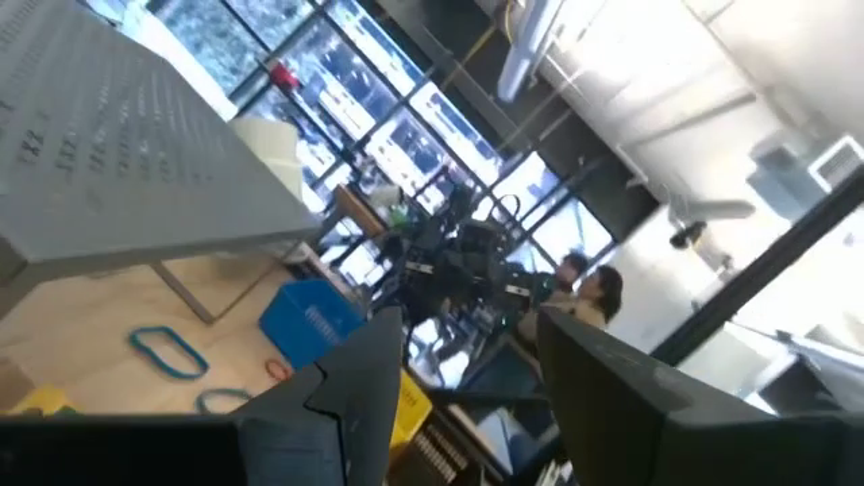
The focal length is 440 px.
### how far is the blue basket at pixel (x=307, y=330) in front of gripper along the direction its pointing
In m, please. Digits only.
0.344

### What is the lateral distance, with direction, from the gripper tips to the blue basket (m)?
0.159 to the left

